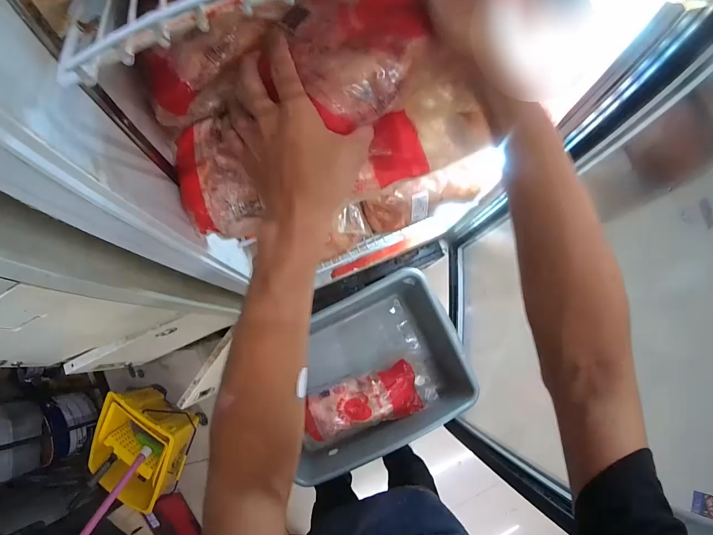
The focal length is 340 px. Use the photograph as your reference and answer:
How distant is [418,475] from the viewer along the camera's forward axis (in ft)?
2.751

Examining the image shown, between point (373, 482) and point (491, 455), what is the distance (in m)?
0.492

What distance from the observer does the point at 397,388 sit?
0.729m

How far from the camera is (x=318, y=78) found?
0.762 feet

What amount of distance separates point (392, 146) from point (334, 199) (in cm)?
11.6

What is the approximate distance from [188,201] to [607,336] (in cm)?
35.1

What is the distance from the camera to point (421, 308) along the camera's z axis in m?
0.834

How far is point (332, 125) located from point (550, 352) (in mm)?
237

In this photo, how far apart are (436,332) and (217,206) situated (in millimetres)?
664

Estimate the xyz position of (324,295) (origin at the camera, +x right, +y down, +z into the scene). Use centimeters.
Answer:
(-8.7, 7.6, 91.7)

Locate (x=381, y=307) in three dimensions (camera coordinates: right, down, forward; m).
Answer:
(0.060, 0.098, 0.829)

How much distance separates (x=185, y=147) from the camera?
28.6 cm

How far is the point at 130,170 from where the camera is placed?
0.653ft

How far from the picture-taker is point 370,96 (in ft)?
0.793

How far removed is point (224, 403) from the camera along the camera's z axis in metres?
0.222

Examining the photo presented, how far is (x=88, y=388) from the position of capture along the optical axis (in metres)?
1.011

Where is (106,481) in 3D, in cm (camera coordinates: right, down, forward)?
(-80.3, 72.1, 72.6)
